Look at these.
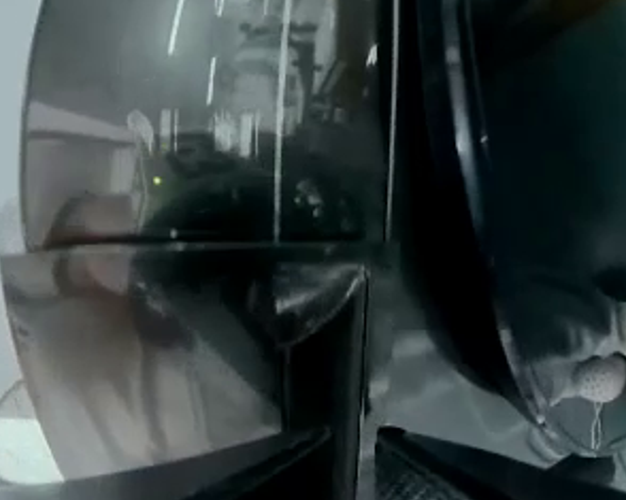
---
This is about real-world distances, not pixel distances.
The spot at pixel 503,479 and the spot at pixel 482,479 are 5 millimetres apart.
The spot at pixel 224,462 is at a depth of 75 millimetres.
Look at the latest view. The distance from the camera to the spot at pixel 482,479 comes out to 59 millimetres.
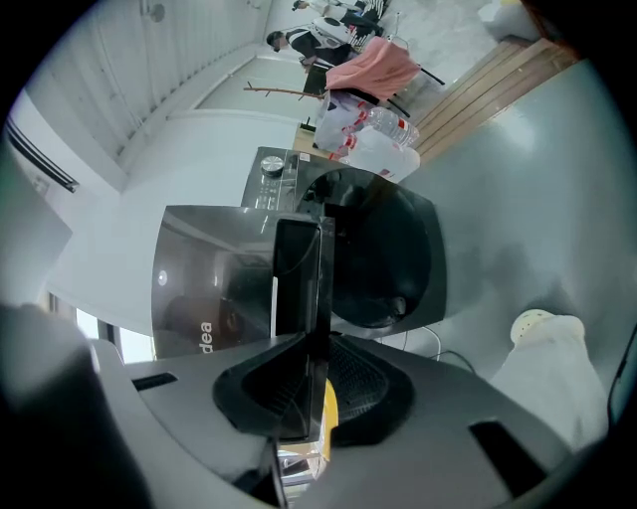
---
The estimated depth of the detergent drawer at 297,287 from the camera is 109 millimetres.
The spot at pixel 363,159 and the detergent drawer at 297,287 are 974 millimetres apart.
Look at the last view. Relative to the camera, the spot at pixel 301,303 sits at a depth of 108 millimetres.
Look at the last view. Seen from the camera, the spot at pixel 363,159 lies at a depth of 798 millimetres.
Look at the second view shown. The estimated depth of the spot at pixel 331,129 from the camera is 1142 millimetres.
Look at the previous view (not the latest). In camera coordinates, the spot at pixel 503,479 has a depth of 57 millimetres.
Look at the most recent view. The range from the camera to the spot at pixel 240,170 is 1137 millimetres.
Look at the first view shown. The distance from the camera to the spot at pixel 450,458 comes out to 73 millimetres.
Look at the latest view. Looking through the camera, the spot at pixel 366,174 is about 457 millimetres away.
